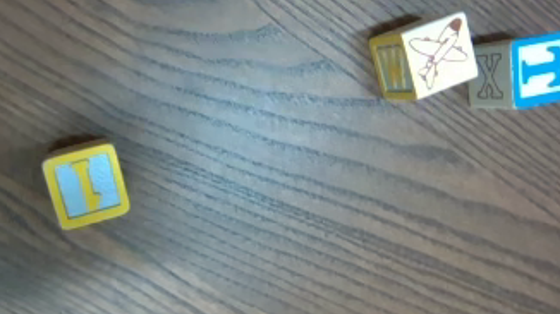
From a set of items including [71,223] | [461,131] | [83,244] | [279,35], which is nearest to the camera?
[71,223]

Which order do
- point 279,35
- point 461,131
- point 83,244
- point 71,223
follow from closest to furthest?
point 71,223 → point 83,244 → point 279,35 → point 461,131

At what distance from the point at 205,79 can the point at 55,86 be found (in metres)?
0.07

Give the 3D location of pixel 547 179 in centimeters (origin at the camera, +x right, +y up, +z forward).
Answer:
(13.7, -1.3, 32.3)

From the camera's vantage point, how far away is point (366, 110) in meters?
0.28

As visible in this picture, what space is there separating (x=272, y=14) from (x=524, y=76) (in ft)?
0.38

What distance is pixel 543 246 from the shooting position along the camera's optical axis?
1.074ft

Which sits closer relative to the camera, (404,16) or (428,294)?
(404,16)

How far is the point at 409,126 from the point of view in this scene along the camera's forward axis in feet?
0.96

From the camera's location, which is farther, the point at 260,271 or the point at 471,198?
the point at 471,198

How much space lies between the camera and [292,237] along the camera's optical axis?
11.00 inches

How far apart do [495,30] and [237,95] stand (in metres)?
0.13

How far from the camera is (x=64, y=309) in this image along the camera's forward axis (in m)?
0.25

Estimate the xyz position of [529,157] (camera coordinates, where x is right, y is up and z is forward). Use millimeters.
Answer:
(127, -1, 317)

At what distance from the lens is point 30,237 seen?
0.778ft

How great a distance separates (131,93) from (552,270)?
0.25m

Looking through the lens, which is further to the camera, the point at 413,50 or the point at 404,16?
the point at 404,16

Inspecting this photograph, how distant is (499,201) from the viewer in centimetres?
31.5

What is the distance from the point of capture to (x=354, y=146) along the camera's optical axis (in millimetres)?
285

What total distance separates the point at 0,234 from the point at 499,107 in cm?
23.7

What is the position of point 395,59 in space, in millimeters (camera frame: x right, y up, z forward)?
(49, 42, 262)

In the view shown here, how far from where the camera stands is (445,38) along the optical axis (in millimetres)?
260

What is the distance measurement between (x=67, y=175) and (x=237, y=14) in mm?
107
